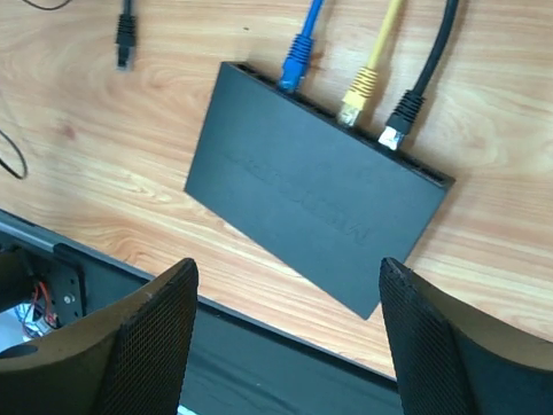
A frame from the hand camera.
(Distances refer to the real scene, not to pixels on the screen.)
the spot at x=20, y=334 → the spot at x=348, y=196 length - 52.4 centimetres.
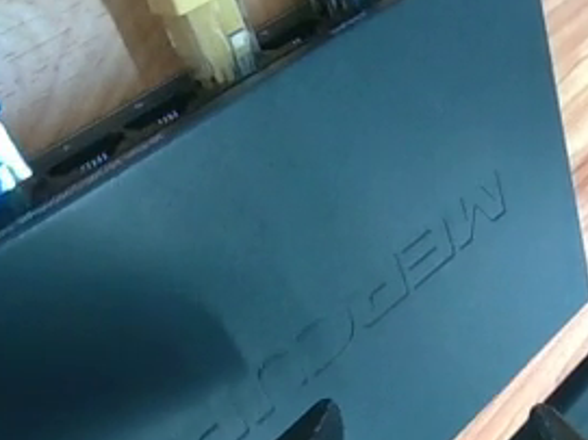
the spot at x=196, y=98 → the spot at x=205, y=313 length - 3.5 centimetres.
